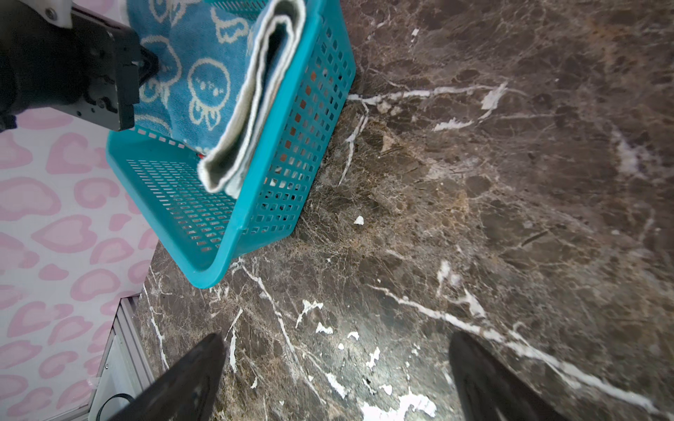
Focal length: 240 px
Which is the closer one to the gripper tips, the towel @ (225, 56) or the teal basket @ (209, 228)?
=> the teal basket
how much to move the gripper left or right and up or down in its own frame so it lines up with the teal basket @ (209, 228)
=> 12.9 cm to the left, then 3.8 cm down
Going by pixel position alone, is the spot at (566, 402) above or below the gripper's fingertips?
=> below
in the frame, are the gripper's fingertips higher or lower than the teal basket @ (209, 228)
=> lower
